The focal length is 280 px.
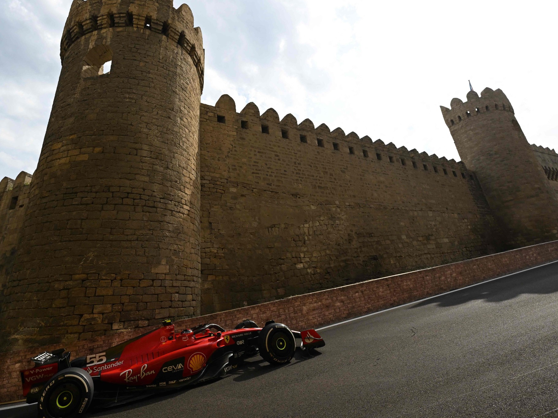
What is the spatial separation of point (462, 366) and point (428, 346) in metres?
0.95

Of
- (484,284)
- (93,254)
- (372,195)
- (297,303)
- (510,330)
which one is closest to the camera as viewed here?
(510,330)

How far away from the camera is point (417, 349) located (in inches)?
155

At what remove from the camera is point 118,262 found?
5747mm

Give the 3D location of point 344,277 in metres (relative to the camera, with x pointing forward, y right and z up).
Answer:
(10.91, 2.48, -2.60)

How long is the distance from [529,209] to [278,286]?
59.5 ft

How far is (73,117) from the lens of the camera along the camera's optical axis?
23.1 feet

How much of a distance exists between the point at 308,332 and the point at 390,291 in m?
4.56

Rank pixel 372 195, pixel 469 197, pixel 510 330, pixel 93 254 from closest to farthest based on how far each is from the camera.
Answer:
1. pixel 510 330
2. pixel 93 254
3. pixel 372 195
4. pixel 469 197

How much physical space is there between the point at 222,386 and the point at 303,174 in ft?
30.6

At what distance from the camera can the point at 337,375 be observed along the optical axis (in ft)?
11.2

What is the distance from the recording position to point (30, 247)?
5.83 meters

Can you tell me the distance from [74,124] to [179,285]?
15.7 ft

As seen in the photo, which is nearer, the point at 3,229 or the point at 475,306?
the point at 475,306

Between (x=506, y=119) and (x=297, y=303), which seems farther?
(x=506, y=119)

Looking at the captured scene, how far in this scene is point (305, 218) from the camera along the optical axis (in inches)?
436

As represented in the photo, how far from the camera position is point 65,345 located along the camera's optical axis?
4.72 m

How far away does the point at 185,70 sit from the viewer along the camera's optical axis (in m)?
8.71

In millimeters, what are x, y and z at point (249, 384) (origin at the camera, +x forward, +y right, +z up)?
(3506, -357, -2140)

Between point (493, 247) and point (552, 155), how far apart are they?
1668cm

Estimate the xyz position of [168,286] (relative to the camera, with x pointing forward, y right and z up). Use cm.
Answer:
(610, -238, -166)

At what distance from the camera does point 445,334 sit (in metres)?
4.41

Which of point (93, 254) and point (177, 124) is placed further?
point (177, 124)
